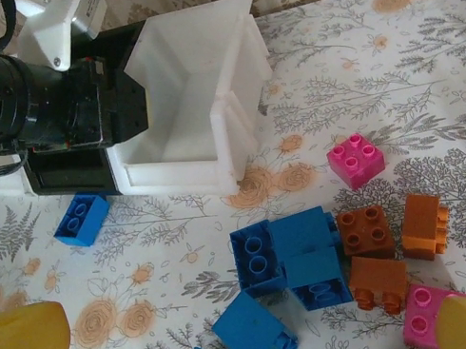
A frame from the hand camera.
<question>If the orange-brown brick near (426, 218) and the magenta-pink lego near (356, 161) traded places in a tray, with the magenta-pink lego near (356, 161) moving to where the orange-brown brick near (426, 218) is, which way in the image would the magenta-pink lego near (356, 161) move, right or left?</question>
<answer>Right</answer>
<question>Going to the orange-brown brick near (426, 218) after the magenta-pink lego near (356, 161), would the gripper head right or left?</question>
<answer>Right</answer>
